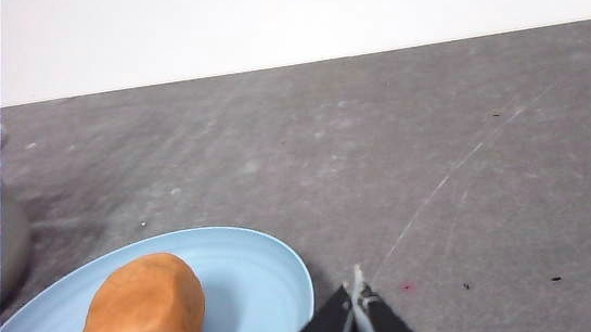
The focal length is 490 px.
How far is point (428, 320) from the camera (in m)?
0.286
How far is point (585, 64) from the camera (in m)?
0.570
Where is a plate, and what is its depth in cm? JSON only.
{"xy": [255, 301], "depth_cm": 32.0}
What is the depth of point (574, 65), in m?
0.572
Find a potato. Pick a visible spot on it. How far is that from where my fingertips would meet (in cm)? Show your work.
Where the fingertips would meet: at (355, 295), depth ≈ 13.4 cm
Potato: at (142, 320), depth ≈ 24.3 cm
Forward = object depth − fingertip depth = 24.3 − 13.4 = 10.9 cm
Right of the fingertips ≈ -10.5 cm
Down from the fingertips ≈ 3.3 cm
Distance = √(forward² + right² + down²) = √(10.9² + (-10.5)² + 3.3²) = 15.5 cm
